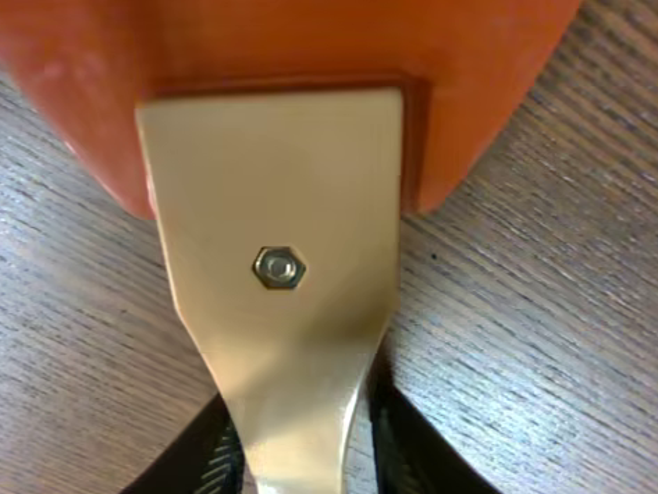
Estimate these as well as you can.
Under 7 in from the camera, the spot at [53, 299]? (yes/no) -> Yes
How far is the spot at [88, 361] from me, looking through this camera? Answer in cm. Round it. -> 10
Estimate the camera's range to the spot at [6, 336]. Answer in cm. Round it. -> 9
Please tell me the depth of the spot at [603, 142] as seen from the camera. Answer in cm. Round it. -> 7
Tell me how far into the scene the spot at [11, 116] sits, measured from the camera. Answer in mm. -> 74
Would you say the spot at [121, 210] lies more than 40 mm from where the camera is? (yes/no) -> Yes
